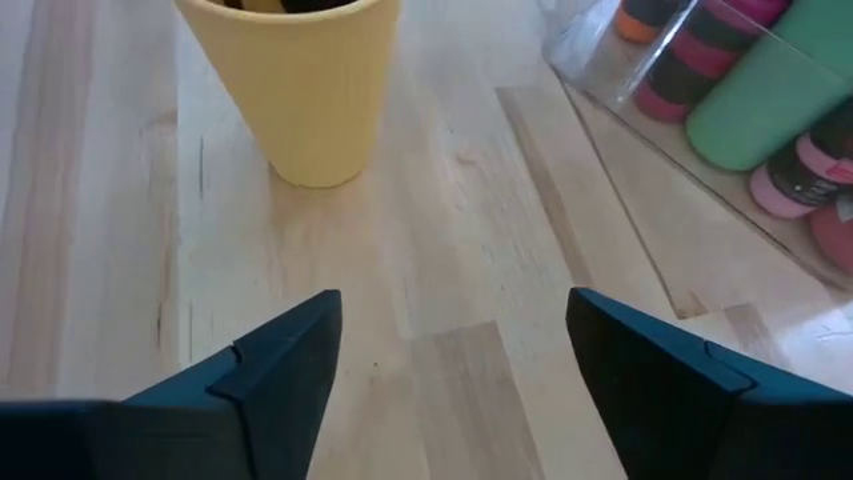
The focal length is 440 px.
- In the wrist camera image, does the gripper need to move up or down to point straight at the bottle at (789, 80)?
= up
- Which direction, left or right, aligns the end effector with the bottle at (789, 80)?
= right
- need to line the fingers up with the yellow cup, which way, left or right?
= left
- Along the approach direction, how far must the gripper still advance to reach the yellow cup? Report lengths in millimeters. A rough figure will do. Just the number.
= 50
